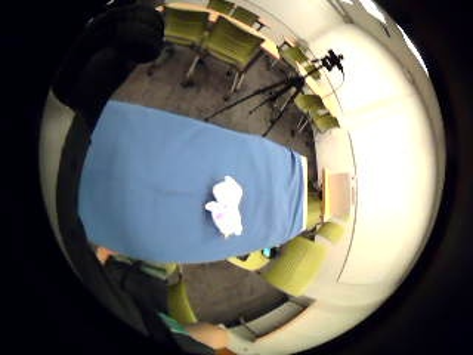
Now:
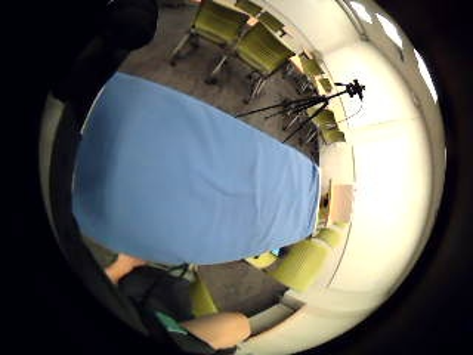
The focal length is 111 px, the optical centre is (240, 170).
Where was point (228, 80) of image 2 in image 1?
[206, 80]
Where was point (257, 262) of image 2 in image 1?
[246, 265]
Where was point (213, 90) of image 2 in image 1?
[191, 92]
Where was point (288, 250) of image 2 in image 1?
[281, 250]
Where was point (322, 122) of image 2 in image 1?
[313, 109]
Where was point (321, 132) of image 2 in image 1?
[313, 120]
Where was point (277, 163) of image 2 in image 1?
[230, 155]
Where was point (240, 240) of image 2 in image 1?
[188, 242]
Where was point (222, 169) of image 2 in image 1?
[157, 168]
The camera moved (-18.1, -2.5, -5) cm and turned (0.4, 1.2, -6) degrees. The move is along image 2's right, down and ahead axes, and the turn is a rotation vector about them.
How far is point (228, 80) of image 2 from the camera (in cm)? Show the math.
Match in image 1: (206, 80)
Lens distortion: too large to triangulate
Estimated depth ~ 116.5 cm
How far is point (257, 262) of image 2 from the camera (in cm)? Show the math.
Match in image 1: (246, 265)
Lens distortion: too large to triangulate
Estimated depth ~ 74.5 cm
